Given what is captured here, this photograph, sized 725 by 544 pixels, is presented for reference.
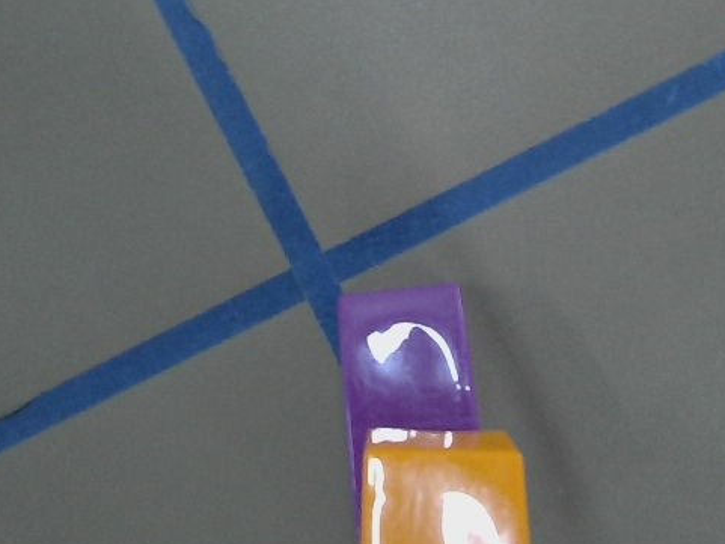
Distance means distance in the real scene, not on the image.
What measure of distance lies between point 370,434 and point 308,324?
6.4 cm

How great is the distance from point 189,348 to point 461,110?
102 mm

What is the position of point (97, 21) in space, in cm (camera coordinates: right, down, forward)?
(-7.7, -7.2, 20.5)

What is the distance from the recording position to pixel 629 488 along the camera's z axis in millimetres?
188

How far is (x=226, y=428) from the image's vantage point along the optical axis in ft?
0.65

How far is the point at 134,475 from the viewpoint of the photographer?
0.658 feet

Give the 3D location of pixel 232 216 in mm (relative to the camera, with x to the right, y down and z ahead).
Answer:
(-37, -16, 200)

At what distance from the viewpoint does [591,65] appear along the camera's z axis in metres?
0.19

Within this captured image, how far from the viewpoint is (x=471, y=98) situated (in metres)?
0.20

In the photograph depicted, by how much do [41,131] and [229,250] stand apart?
0.215 ft

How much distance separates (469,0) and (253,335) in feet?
0.37

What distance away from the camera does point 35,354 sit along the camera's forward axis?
8.02 inches

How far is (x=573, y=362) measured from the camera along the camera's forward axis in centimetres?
19.0

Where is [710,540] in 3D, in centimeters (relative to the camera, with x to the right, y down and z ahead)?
(9.5, 7.3, 18.6)

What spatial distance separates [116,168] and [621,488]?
0.17 meters

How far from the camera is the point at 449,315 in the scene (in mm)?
169

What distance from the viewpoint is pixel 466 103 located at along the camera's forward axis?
0.640 ft
